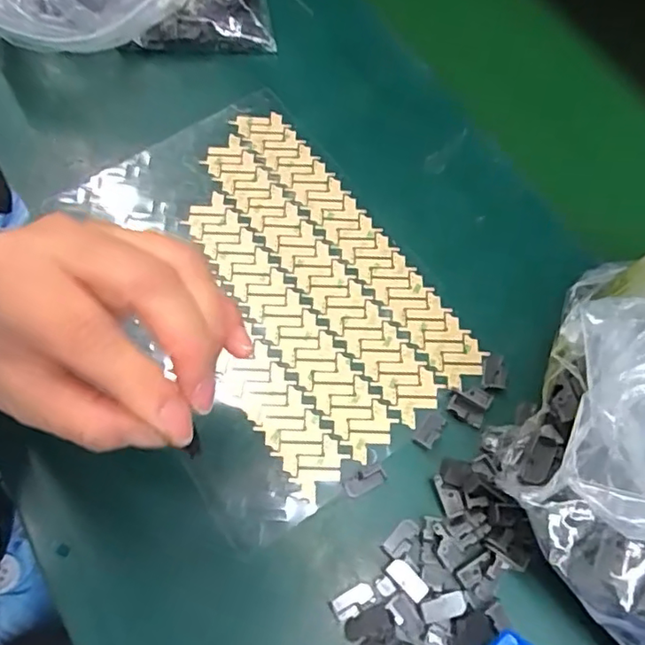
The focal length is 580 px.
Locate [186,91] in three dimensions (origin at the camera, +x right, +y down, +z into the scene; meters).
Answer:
(-0.097, -0.164, 0.411)

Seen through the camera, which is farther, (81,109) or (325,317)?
(81,109)

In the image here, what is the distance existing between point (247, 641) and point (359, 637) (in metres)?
0.054

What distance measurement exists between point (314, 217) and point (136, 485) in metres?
0.189

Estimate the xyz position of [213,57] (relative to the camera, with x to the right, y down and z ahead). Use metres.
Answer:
(-0.079, -0.193, 0.420)

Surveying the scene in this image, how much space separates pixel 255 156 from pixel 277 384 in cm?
15.8

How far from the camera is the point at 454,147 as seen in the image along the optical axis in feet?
1.298

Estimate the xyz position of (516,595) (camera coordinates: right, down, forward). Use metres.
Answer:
(0.096, 0.135, 0.285)

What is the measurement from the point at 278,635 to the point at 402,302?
0.189 m

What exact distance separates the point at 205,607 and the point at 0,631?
0.379 ft

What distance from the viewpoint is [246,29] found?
41.3 centimetres

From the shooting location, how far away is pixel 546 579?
0.941 feet

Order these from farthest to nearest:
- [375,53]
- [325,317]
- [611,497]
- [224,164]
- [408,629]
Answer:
[375,53] → [224,164] → [325,317] → [408,629] → [611,497]

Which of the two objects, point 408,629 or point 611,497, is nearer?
point 611,497

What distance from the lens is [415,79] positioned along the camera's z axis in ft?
1.371

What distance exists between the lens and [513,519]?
0.959 feet

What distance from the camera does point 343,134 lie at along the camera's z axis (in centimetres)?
39.3

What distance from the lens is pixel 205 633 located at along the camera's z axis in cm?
27.8

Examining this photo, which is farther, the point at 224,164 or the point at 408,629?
the point at 224,164

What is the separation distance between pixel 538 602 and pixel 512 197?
0.239 meters

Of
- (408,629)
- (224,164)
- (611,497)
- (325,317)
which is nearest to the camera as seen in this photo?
(611,497)

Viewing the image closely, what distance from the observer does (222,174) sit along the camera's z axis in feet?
1.236

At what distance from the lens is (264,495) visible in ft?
0.986
